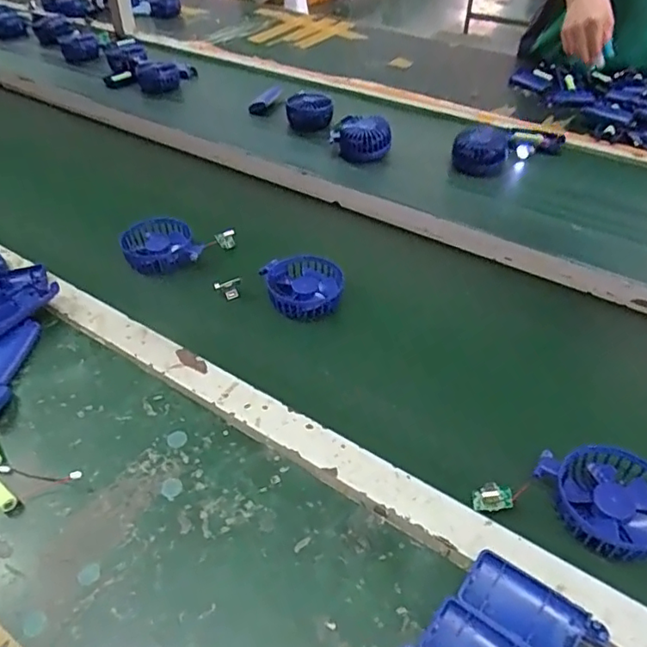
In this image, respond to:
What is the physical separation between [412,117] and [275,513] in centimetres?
82.6

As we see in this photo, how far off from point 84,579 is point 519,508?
0.35m

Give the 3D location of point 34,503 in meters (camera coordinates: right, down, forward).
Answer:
(-0.245, 0.153, 0.475)

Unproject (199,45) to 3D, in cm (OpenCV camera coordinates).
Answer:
(-30.1, -67.5, 135.4)

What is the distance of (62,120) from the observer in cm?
117.9

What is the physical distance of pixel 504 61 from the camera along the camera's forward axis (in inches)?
55.94

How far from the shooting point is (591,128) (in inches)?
40.43

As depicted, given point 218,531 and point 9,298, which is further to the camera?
point 9,298

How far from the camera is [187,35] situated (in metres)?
1.50

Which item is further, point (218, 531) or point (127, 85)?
point (127, 85)

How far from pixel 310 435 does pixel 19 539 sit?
0.25m

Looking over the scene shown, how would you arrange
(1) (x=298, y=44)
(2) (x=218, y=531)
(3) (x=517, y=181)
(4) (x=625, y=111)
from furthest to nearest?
(1) (x=298, y=44) → (4) (x=625, y=111) → (3) (x=517, y=181) → (2) (x=218, y=531)

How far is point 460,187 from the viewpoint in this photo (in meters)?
0.94

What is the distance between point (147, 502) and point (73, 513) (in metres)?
0.06

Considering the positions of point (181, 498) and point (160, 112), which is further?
point (160, 112)

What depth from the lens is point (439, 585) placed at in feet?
1.37

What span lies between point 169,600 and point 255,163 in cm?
68.6

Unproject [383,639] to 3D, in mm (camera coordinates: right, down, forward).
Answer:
(42, 222, 392)

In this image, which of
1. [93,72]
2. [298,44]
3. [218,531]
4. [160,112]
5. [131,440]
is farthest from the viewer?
[298,44]

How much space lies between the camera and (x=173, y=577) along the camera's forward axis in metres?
0.43

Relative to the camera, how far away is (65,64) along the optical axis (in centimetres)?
130.5

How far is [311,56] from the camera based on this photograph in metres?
1.49
